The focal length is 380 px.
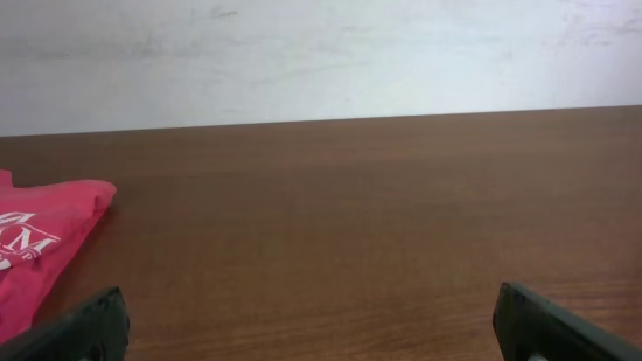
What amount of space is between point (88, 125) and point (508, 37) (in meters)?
0.68

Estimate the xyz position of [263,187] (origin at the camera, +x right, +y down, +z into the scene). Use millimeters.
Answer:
(-70, 8, 459)

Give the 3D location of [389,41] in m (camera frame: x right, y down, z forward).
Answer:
(0.105, -0.215, 0.582)

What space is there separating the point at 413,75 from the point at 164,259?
46.7cm

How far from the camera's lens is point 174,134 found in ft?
1.92

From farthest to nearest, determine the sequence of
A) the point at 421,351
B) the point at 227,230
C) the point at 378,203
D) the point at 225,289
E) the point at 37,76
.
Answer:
the point at 37,76, the point at 378,203, the point at 227,230, the point at 225,289, the point at 421,351

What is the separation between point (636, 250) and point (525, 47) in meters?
0.38

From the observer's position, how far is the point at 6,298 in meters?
0.27

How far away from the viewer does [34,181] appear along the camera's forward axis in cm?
46.7

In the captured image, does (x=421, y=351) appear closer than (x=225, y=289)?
Yes

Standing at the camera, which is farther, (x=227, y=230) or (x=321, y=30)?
(x=321, y=30)

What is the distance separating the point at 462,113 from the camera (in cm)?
65.9

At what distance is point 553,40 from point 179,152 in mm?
617

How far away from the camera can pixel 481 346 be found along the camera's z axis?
0.919ft

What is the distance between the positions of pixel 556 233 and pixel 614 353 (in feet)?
1.25

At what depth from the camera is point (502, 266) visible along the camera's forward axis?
1.149 ft

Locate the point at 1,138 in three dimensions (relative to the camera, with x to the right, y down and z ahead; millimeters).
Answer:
(-495, -65, 571)

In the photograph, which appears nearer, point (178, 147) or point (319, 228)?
point (319, 228)

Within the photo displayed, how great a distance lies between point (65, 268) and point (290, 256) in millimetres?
206

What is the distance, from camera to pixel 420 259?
356mm

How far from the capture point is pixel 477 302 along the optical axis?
1.036 ft

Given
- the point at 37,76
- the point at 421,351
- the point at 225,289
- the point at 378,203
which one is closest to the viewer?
the point at 421,351

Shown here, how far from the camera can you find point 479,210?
0.42 meters
